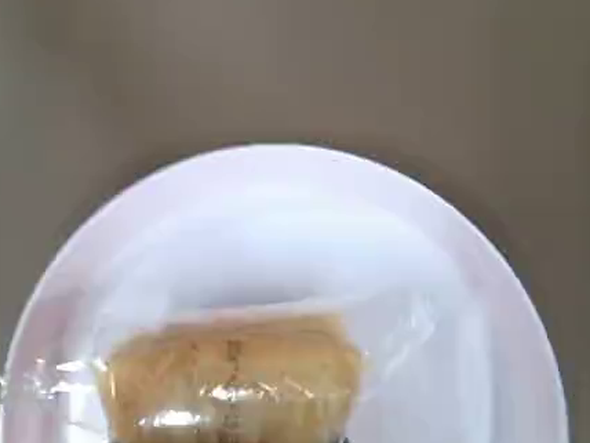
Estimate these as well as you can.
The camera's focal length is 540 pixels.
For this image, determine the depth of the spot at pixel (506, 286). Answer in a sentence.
The distance from the camera to the spot at pixel (506, 286) is 6.8 inches.
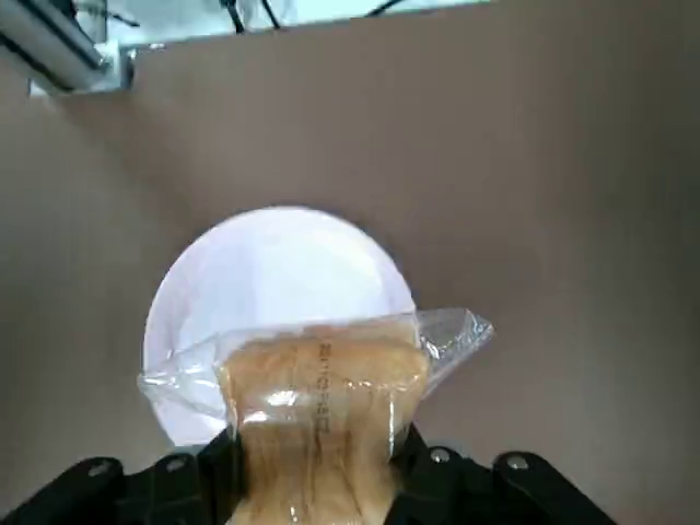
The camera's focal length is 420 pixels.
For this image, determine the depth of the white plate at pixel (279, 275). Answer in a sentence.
The distance from the camera to the white plate at pixel (279, 275) is 11.6 inches.
